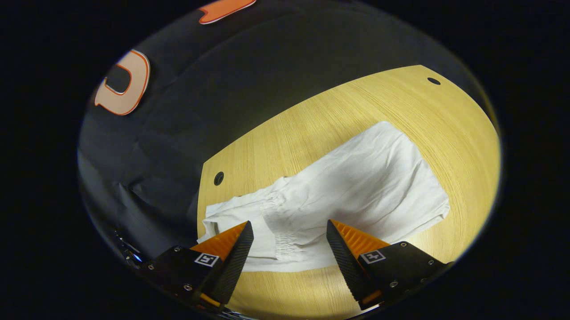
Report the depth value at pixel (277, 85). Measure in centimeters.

38.9

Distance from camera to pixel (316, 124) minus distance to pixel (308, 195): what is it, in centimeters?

13.4

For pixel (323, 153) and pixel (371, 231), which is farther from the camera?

pixel (323, 153)

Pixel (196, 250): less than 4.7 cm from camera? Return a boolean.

False

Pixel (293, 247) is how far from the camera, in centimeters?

20.5

